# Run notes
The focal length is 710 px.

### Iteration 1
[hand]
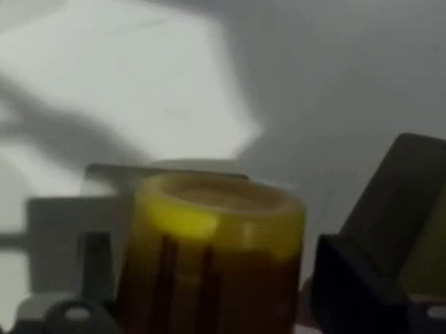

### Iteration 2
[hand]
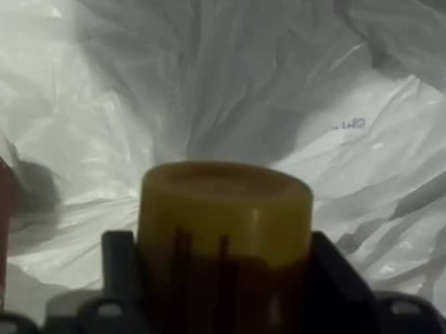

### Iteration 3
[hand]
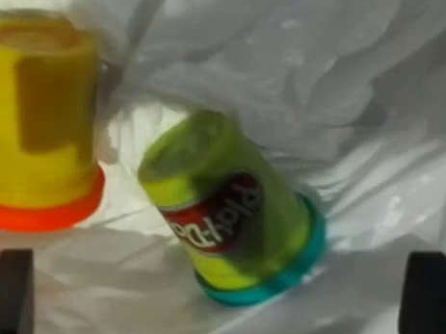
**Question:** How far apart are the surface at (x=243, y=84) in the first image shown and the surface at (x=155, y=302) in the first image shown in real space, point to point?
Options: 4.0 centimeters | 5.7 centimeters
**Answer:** 5.7 centimeters

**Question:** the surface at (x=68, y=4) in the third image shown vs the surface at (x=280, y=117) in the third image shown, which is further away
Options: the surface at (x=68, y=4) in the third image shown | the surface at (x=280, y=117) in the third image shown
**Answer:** the surface at (x=280, y=117) in the third image shown

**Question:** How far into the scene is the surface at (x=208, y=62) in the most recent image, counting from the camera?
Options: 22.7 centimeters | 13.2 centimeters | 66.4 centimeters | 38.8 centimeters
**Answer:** 22.7 centimeters

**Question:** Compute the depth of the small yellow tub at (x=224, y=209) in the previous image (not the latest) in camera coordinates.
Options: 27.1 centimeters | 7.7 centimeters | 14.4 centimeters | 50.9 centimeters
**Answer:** 14.4 centimeters

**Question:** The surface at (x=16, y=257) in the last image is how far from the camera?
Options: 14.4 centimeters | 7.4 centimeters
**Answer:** 14.4 centimeters

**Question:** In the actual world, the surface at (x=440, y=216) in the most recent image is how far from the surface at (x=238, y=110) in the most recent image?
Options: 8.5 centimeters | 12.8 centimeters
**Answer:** 8.5 centimeters

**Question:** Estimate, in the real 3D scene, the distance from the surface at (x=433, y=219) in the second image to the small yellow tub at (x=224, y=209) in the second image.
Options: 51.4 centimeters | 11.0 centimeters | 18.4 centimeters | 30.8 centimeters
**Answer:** 18.4 centimeters

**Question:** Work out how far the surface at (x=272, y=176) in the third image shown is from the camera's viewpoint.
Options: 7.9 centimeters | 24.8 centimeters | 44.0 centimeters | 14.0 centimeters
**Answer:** 24.8 centimeters

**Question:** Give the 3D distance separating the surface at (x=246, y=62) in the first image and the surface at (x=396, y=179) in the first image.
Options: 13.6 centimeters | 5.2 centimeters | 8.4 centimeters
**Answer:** 5.2 centimeters

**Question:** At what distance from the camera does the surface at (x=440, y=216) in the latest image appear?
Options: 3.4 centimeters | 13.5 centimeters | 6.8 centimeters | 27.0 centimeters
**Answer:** 27.0 centimeters

